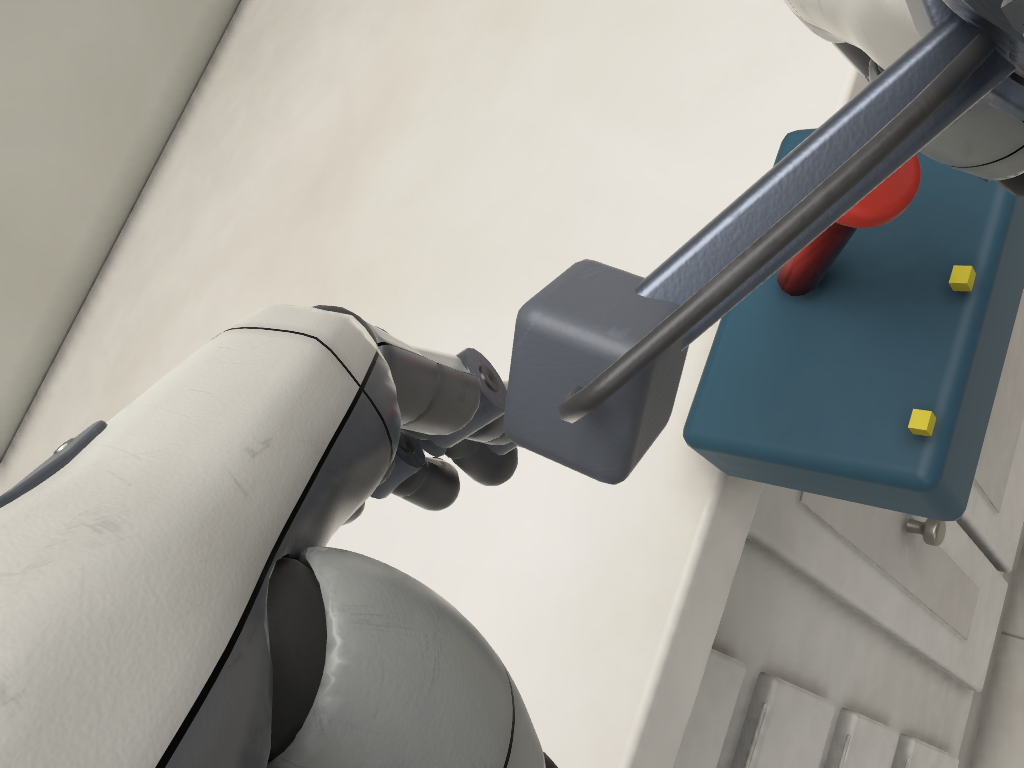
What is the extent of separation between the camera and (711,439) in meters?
0.415

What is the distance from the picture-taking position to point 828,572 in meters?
0.692

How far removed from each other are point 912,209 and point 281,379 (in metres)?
0.362

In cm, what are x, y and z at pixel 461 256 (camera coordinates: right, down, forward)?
(-3.9, -9.7, 67.7)

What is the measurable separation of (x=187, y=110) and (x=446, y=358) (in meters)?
1.119

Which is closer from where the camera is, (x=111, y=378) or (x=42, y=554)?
(x=42, y=554)

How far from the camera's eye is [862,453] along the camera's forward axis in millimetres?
368

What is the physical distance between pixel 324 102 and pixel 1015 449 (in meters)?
0.871

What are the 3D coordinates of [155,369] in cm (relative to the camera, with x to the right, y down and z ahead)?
(-36.6, -1.5, 91.0)

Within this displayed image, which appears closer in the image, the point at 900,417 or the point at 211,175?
the point at 900,417

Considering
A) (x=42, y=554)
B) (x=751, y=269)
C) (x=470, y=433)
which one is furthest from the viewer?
(x=470, y=433)

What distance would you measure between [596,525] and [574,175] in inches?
10.48

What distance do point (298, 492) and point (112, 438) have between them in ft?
0.072

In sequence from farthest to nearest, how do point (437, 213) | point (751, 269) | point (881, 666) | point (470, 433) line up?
point (881, 666)
point (437, 213)
point (470, 433)
point (751, 269)

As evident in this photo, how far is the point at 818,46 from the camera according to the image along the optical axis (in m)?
0.546

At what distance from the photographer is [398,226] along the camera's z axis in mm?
746

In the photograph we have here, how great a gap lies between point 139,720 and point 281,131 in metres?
0.960

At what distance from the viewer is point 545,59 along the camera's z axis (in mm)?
716

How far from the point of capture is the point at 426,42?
2.775 ft

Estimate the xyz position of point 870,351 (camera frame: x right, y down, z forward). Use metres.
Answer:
(0.155, -0.014, 0.384)

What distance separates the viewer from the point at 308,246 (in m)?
0.823

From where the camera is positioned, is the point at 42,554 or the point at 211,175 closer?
the point at 42,554

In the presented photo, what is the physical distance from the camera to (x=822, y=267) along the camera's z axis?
384mm
